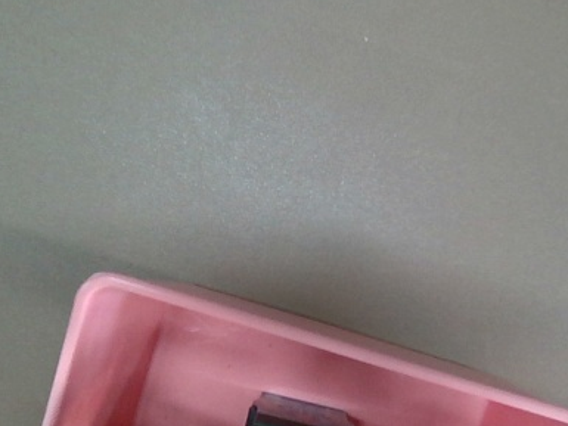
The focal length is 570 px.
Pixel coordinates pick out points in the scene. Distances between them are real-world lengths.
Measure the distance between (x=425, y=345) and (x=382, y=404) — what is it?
0.091 ft

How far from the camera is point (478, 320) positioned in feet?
0.693

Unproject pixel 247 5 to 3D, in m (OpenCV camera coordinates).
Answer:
(-0.013, -0.076, 0.218)

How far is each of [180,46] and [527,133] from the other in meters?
0.133

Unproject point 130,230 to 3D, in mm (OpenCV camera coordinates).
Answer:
(-57, 7, 218)

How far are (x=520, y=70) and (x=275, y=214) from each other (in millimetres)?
107

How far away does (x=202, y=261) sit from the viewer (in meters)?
0.216

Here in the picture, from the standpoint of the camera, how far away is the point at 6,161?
0.722 ft

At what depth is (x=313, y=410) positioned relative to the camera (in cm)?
20.1

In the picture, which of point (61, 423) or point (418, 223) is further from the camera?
point (418, 223)

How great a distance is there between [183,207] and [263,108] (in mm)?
47

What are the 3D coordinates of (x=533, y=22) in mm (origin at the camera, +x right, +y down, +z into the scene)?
(94, -71, 213)

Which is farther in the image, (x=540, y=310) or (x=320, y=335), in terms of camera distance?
(x=540, y=310)

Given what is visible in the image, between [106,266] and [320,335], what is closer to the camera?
[320,335]

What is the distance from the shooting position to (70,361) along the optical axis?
14.1 centimetres

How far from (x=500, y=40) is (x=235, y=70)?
0.100 m

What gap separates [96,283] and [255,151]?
0.091 m

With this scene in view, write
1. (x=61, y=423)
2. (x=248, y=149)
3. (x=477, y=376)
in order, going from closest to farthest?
(x=61, y=423) → (x=477, y=376) → (x=248, y=149)

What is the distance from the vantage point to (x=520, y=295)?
211 mm

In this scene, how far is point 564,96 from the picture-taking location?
0.212m

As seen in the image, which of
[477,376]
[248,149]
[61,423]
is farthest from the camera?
[248,149]

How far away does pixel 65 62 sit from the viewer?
0.220m

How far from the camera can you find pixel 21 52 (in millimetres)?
221
